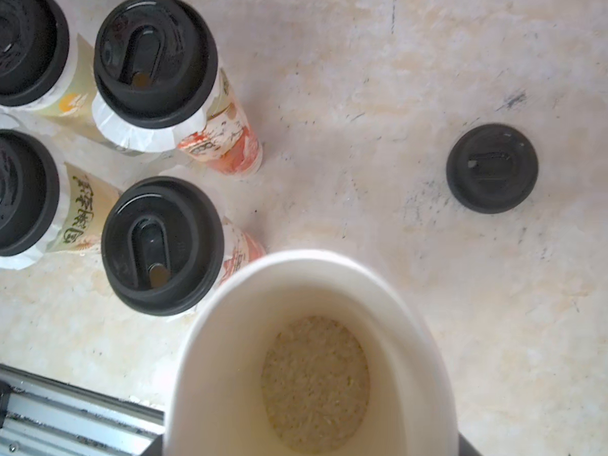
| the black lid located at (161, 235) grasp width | 82 mm |
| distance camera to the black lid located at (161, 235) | 230 mm |
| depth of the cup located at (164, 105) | 239 mm |
